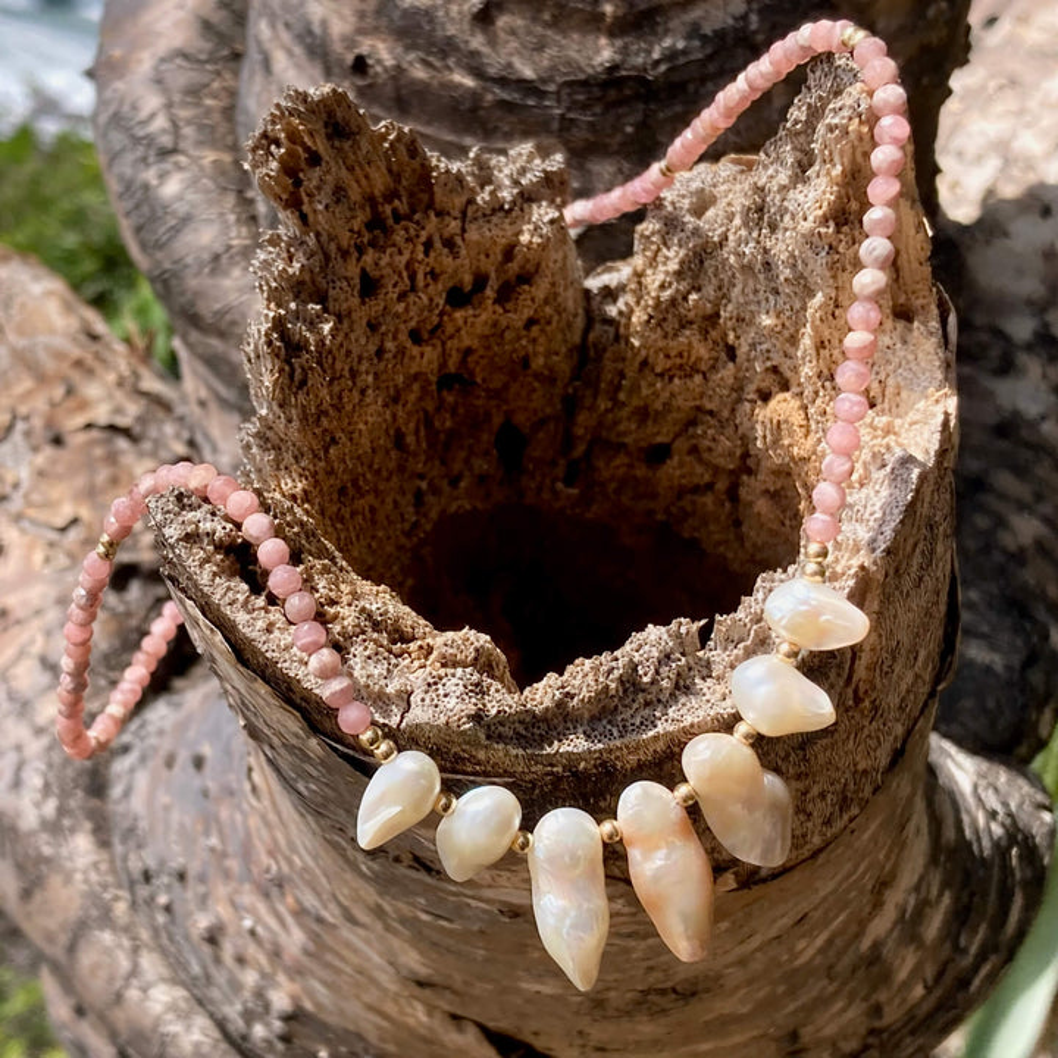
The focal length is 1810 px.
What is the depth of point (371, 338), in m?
0.26
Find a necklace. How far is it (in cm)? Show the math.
Pixel: (754, 682)
Edges: (379, 844), (908, 131)
Size in the image = √((908 - 379)² + (844 - 131)²) = 888 px
Actual size ≈ 10.7 cm
Distance from the camera = focal length · actual size / size in the image = 1810 · 10.7 / 888 = 21.8 cm
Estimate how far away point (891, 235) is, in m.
0.23
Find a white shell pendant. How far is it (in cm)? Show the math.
Pixel: (570, 892)
Edges: (562, 808), (582, 991)
Size in the image = √((582 - 562)² + (991 - 808)²) = 184 px
Actual size ≈ 2.2 cm
Distance from the camera = focal length · actual size / size in the image = 1810 · 2.2 / 184 = 21.6 cm
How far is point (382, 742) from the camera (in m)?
0.21
